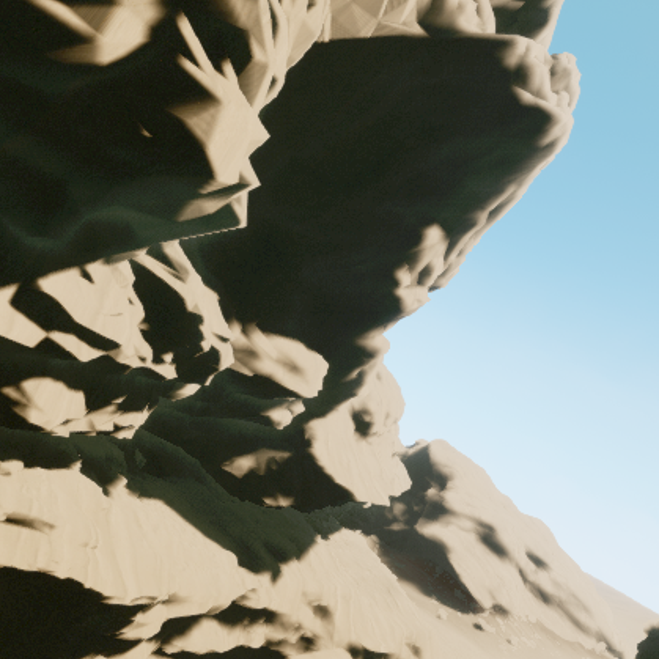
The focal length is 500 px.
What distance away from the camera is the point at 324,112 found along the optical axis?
2096cm

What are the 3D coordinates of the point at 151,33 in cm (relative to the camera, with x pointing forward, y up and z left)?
(770, 473, 282)

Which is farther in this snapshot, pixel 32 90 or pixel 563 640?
pixel 563 640

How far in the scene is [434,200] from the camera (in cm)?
2713

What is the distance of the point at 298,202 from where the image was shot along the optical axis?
950 inches

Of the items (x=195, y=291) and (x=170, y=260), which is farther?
(x=195, y=291)

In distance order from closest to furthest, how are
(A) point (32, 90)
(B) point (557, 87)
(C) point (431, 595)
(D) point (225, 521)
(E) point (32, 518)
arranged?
1. (A) point (32, 90)
2. (E) point (32, 518)
3. (B) point (557, 87)
4. (D) point (225, 521)
5. (C) point (431, 595)

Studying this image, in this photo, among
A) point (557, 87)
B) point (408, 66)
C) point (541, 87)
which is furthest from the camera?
point (557, 87)

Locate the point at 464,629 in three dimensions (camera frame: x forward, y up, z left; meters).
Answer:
(66.24, -37.00, -17.09)

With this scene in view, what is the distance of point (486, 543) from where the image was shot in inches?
3228

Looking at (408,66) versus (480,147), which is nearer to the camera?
(408,66)

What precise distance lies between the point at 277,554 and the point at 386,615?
32.1 ft

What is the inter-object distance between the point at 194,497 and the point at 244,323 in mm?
14151

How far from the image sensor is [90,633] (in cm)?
1924

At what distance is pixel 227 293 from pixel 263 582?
15.8 m

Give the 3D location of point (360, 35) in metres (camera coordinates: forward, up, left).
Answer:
(18.36, 11.41, -1.24)

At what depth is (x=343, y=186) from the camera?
78.2 feet

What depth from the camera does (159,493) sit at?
29.9 m

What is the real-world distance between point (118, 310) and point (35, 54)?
7997mm

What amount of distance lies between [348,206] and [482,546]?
71792mm

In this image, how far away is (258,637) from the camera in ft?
94.5

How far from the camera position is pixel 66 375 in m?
14.8

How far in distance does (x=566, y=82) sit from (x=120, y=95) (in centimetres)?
2715
